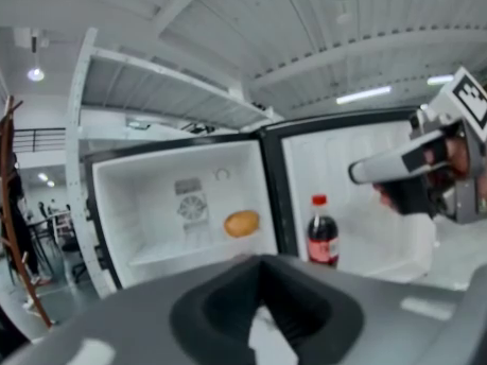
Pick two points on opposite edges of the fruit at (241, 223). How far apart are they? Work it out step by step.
True size ≈ 8.9 cm
Opposite edges: (224, 223), (259, 223)
Apparent size = 259 - 224 = 35 px
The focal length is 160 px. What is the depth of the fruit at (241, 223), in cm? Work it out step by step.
Distance from the camera = focal length × true size / apparent size = 160 × 8.9 / 35 = 40.7 cm
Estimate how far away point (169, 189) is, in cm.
47.4
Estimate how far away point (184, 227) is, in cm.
48.3
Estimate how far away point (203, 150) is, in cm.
33.3
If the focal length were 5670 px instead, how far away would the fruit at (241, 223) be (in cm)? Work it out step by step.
Distance from the camera = focal length × true size / apparent size = 5670 × 8.9 / 35 = 1441.8 cm
